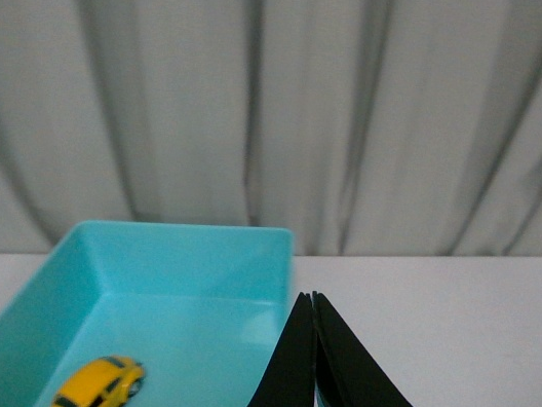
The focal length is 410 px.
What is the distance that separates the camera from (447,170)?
47.2 cm

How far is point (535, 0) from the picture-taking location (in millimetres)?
387

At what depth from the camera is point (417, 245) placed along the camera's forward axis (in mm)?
547

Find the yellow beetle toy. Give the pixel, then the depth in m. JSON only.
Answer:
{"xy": [85, 403], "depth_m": 0.324}

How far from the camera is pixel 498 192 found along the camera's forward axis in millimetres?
493

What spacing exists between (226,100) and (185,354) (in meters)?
0.27

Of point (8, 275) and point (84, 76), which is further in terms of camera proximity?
point (8, 275)

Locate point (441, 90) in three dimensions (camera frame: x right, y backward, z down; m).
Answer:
(0.174, -0.418, -0.114)

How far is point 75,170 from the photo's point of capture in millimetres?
461

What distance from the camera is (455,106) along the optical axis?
428mm

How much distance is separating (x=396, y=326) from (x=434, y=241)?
14.3cm

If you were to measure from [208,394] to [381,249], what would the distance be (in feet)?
0.96

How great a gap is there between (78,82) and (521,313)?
552 mm

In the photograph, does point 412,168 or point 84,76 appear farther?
point 412,168

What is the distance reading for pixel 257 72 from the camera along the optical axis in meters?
0.42

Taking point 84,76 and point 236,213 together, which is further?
point 236,213

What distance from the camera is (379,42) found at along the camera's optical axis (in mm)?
408

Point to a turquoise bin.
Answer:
[184,251]

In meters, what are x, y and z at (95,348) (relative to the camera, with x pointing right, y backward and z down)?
(-0.184, -0.423, 0.152)
